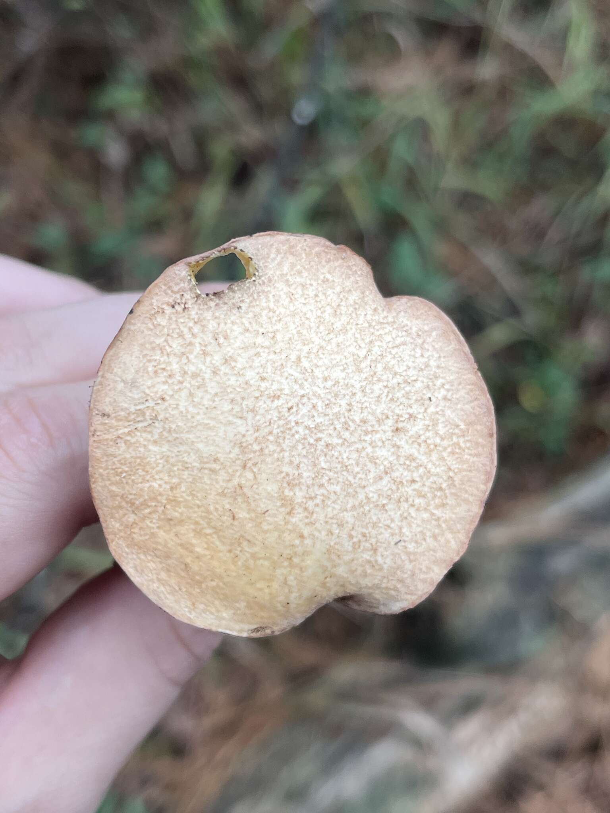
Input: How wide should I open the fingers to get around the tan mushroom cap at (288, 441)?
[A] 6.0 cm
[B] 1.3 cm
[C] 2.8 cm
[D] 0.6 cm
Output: [A] 6.0 cm
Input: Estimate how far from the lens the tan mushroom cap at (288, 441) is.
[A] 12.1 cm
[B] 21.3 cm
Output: [A] 12.1 cm
